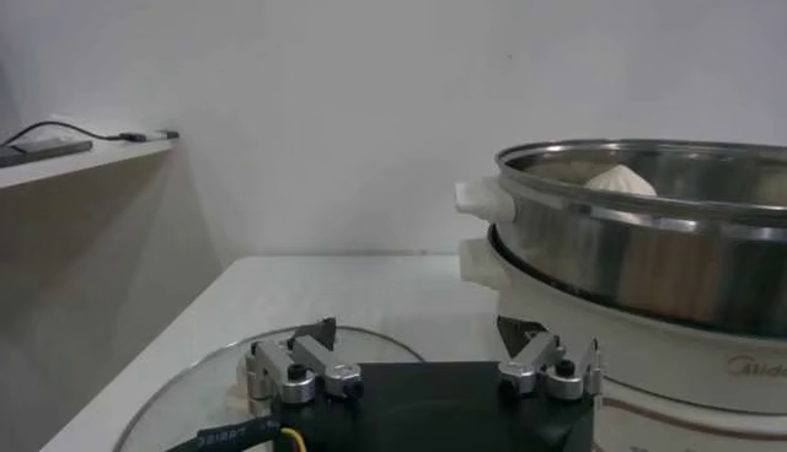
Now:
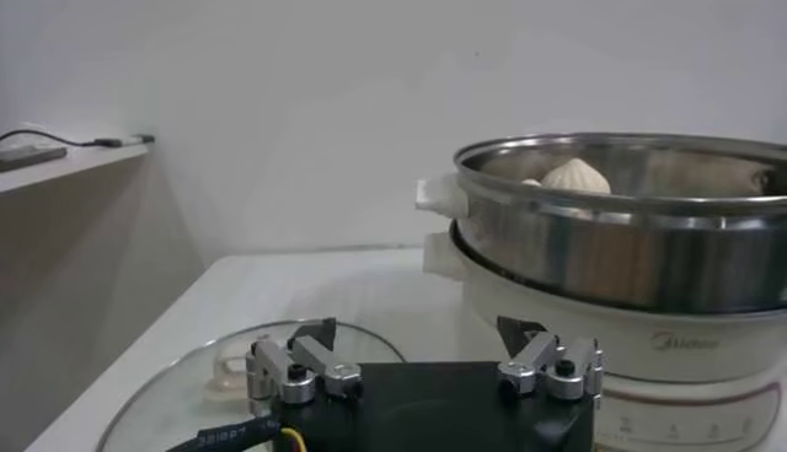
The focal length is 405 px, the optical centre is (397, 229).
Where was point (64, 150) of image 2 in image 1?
[90, 143]
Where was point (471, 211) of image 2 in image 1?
[517, 216]
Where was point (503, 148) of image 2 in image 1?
[546, 152]
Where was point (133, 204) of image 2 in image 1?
[155, 200]
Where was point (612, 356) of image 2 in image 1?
[677, 379]
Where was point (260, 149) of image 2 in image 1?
[284, 147]
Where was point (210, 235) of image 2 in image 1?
[231, 234]
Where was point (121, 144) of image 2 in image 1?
[145, 139]
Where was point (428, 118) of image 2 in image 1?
[458, 120]
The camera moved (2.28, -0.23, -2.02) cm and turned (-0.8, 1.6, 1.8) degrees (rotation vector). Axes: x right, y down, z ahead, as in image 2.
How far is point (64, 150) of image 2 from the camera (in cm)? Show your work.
Match in image 1: (90, 143)
Lens distortion: small
Without the rotation = (90, 143) rotated by (0.8, -1.6, -1.8) degrees = (68, 145)
Shift in y = 145 − 150 = -5 px, too small to triangulate
Depth by eye ≈ 55.3 cm
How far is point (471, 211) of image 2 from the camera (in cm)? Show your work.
Match in image 1: (517, 216)
Lens distortion: small
Without the rotation = (517, 216) rotated by (0.8, -1.6, -1.8) degrees = (504, 207)
Shift in x = 504 − 471 = 33 px
Pixels from centre = 504 − 397 = 107 px
Depth = (focal length × move right − pixels from centre × move ahead) ÷ shift = (405 × 2.28 − 107 × (-2.02)) ÷ 33 = (923.4 − (-216.14)) ÷ 33 = 1139.54 ÷ 33 = 34.5 cm
